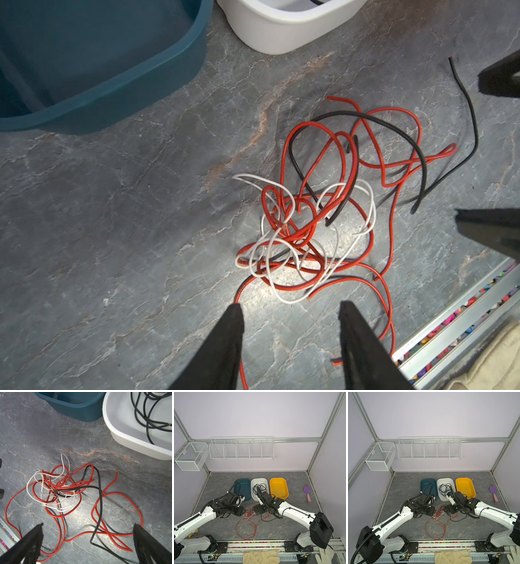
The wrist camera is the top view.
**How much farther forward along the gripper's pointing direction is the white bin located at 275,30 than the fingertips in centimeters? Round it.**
About 13 centimeters

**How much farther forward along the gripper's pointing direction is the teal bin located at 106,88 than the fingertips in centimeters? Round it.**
About 7 centimeters

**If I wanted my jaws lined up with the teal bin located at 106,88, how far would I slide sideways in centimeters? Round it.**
Left: 10 centimeters

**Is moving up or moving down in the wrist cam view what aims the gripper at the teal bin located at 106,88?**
Up

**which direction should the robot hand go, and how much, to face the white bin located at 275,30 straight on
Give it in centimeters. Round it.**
Left: 1 centimeter, then up: 11 centimeters

